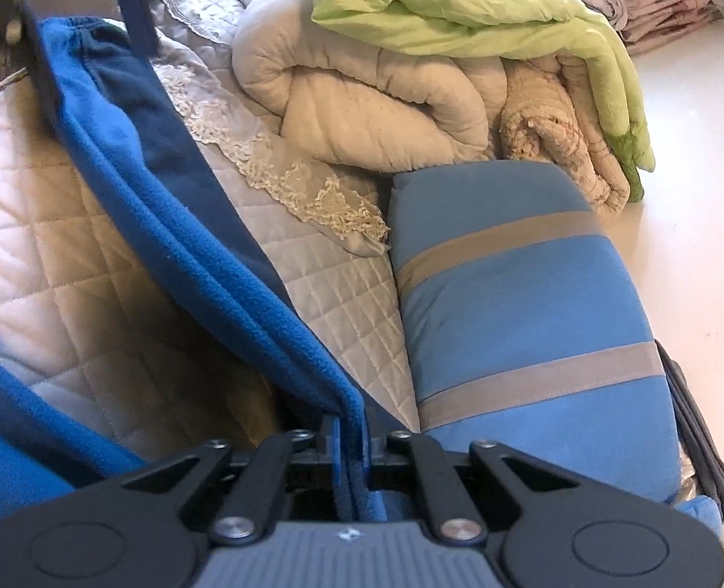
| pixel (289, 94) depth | 54.0 cm |
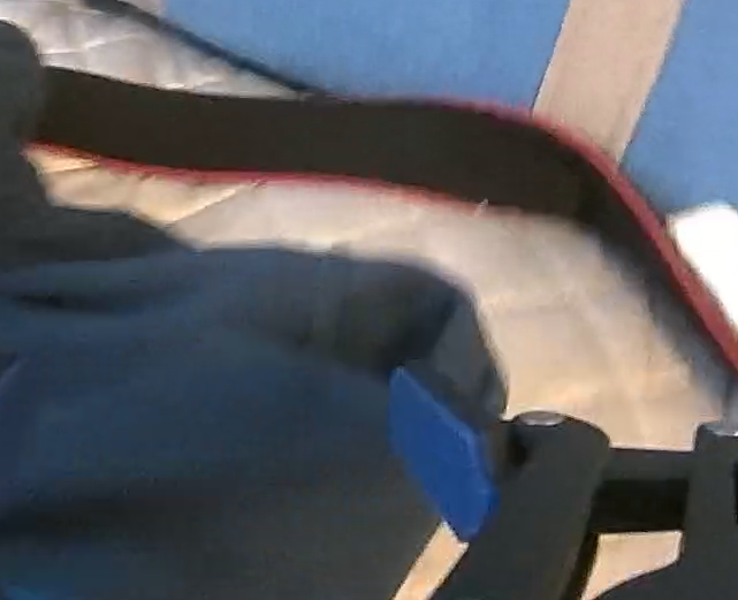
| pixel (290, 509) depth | 19.6 cm |
